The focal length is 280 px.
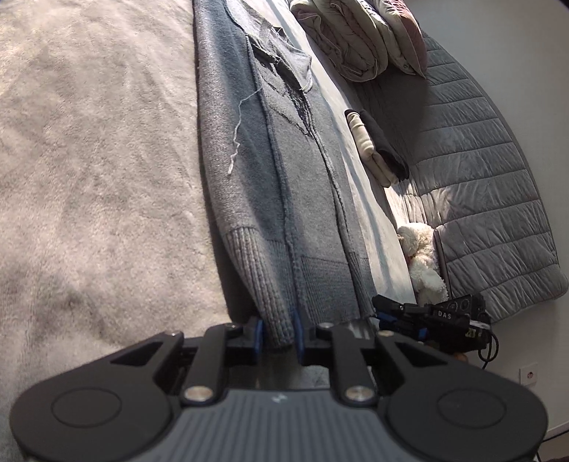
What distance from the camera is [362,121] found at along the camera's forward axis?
0.673 meters

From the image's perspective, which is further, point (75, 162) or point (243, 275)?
point (243, 275)

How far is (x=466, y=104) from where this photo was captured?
99.6 cm

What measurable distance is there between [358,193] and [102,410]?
46.7cm

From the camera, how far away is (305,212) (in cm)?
25.2

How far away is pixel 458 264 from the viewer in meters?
0.832

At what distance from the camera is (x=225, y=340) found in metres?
0.089

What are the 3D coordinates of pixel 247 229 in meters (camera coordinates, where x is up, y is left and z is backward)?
(0.001, 0.019, -0.146)

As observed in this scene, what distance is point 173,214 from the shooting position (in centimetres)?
12.6

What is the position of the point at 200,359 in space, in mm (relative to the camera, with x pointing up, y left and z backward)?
(-38, 25, -73)

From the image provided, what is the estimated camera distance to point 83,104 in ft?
0.307

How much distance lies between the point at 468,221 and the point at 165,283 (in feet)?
3.455

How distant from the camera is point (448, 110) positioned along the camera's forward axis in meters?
1.023

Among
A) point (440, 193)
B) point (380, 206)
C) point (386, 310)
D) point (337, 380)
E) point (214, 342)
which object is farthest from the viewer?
point (440, 193)

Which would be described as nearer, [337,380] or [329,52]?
[337,380]

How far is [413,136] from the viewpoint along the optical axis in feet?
3.443

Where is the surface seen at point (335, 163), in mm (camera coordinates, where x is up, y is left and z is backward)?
(95, -70, -372)

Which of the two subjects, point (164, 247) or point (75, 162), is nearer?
point (75, 162)

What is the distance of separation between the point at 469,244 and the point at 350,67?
0.902 metres

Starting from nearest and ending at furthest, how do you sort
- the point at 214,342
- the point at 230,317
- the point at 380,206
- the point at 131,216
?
the point at 214,342 → the point at 131,216 → the point at 230,317 → the point at 380,206

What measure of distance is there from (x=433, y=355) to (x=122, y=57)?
8.23 inches

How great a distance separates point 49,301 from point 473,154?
127.4 cm

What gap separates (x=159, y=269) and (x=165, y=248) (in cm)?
1.1
